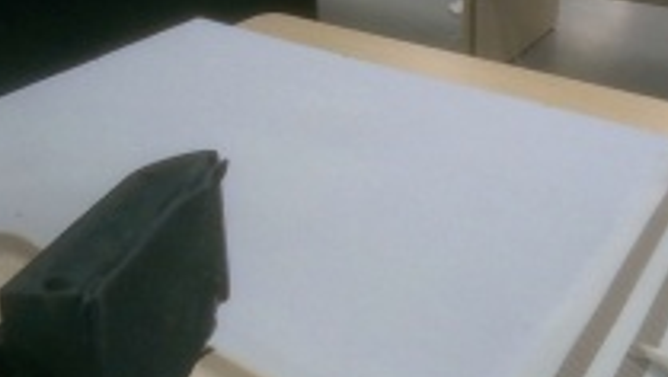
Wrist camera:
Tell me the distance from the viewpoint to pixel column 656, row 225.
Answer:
15.2in
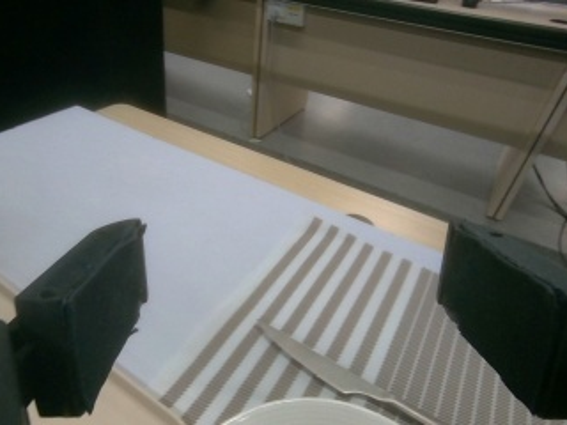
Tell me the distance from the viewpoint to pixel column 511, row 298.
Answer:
3.0in
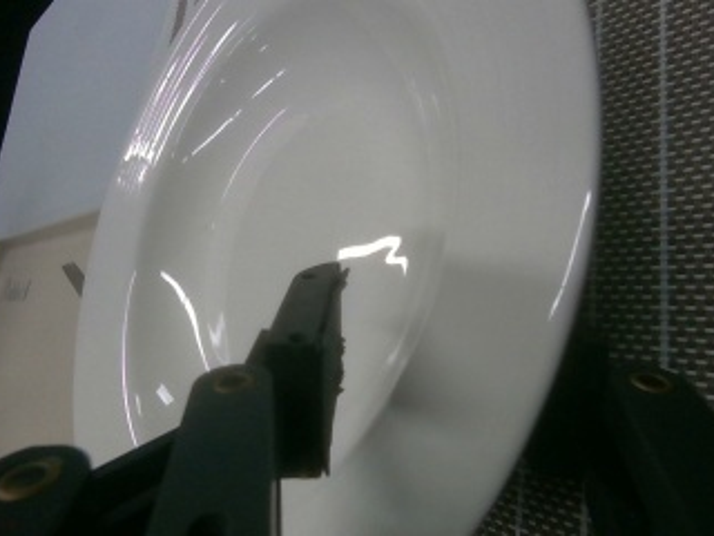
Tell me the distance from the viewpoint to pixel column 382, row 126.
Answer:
5.3in
